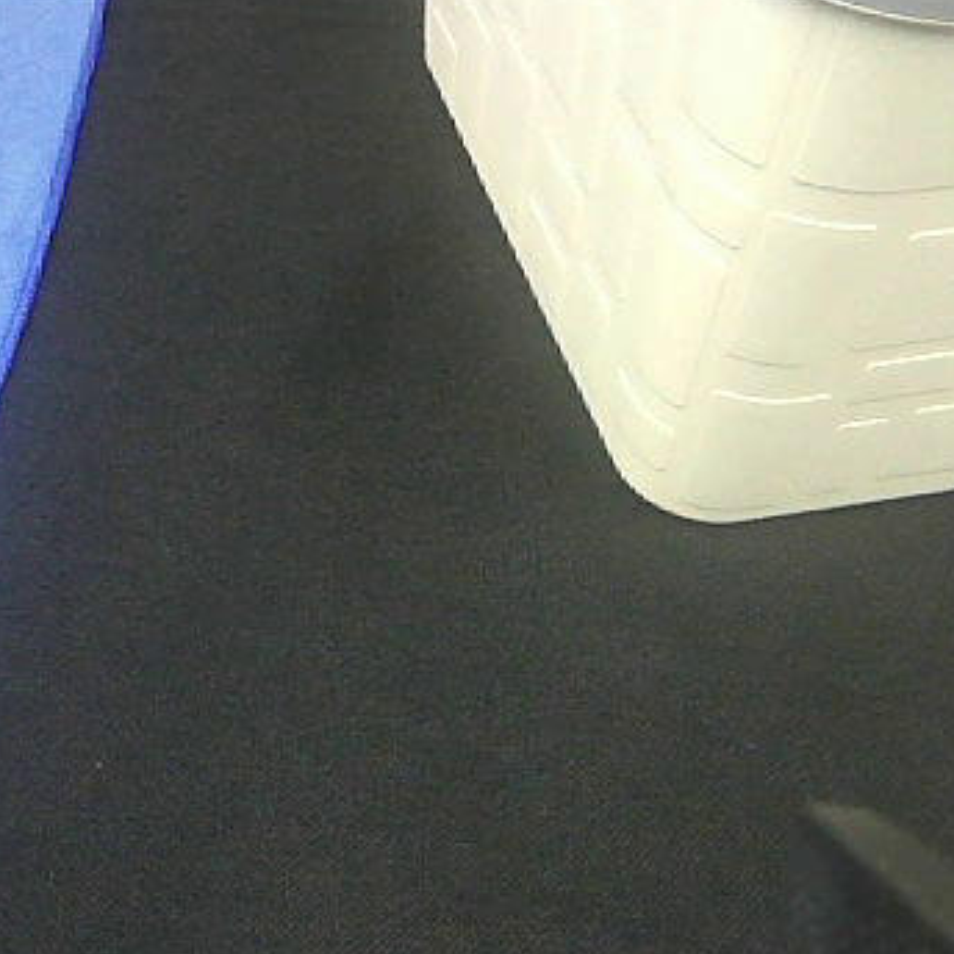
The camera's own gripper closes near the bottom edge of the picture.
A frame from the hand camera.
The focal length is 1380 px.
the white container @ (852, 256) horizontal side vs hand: right
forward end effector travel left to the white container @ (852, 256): 27 centimetres
